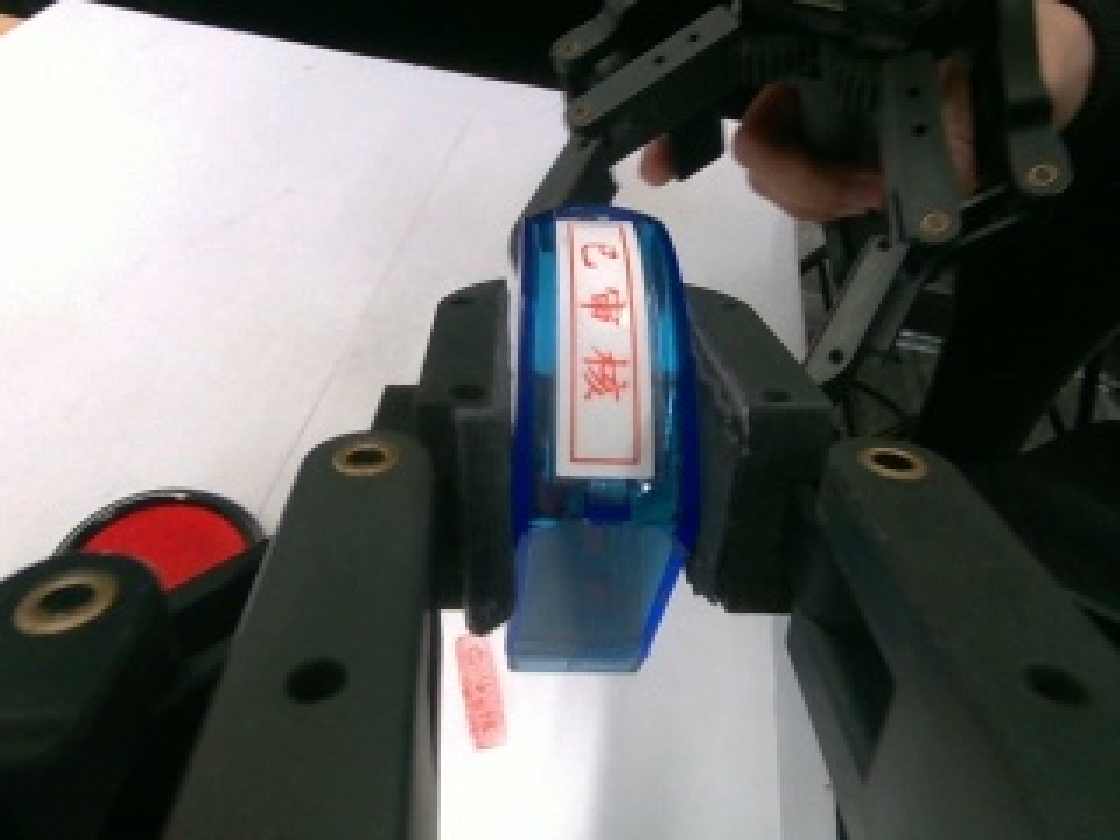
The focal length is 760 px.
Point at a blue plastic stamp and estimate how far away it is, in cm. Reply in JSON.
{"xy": [603, 386], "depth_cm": 9.7}
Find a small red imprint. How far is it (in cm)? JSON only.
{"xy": [477, 659], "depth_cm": 24.0}
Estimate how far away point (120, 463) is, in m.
0.275
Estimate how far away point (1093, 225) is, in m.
0.329
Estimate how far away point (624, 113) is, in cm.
19.4
